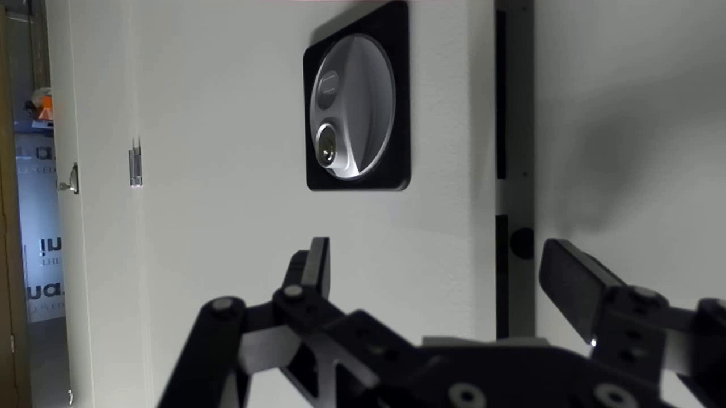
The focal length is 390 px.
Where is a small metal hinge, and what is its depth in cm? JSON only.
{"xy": [135, 164], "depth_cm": 65.7}
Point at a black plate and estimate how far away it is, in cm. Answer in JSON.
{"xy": [400, 102], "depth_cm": 19.1}
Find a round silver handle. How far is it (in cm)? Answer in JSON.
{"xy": [368, 96], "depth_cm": 20.0}
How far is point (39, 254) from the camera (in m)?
2.34
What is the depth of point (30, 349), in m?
2.26
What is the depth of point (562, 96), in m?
0.17
